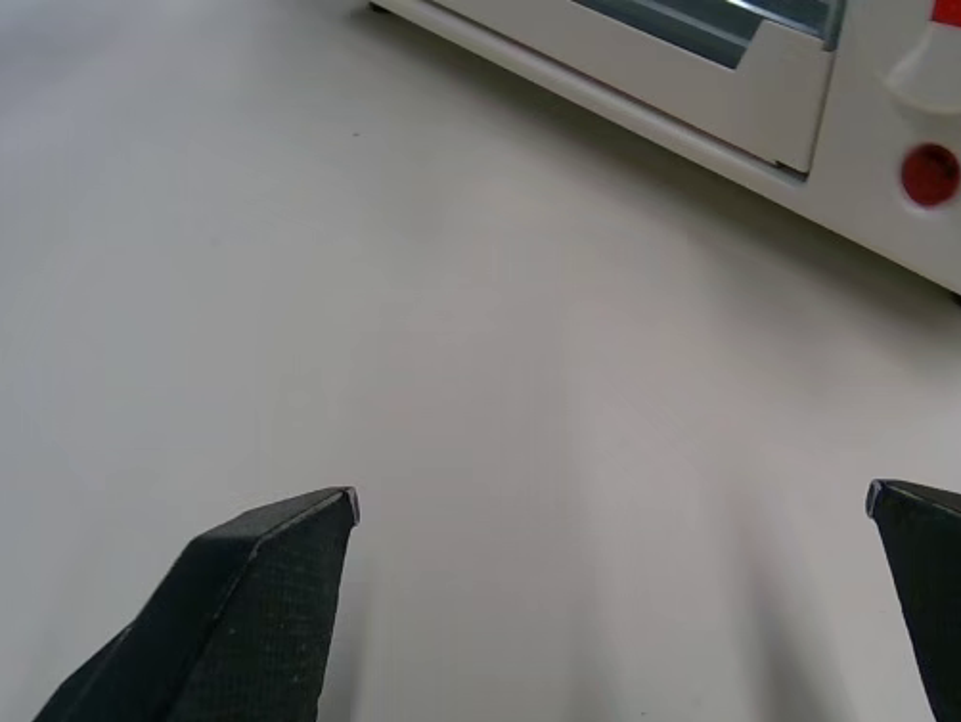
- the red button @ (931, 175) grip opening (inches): 0.5
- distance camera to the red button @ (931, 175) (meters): 0.171
